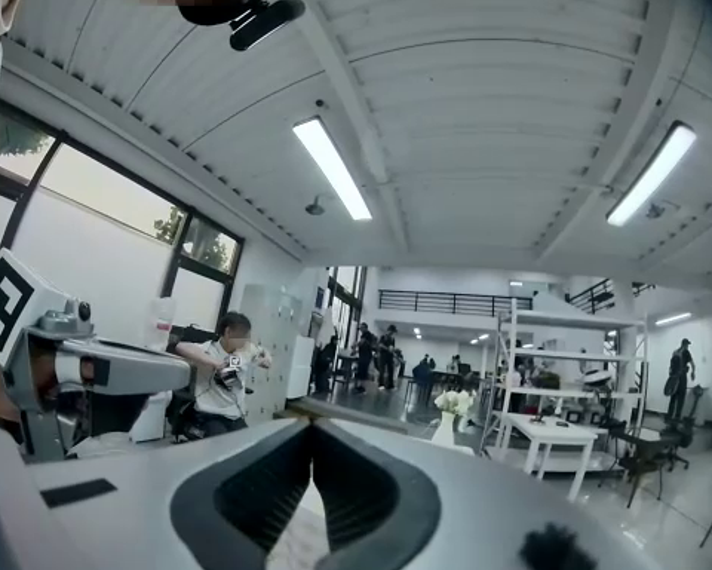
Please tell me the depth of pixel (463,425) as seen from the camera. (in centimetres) 310.0 centimetres.
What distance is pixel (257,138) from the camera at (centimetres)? 176.4 centimetres.
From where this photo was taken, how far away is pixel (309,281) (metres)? 4.274 metres.
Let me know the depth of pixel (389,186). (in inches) 83.7 inches.
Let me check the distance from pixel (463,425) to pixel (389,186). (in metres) 3.612 metres.
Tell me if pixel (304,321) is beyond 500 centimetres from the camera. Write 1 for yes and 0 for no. 0
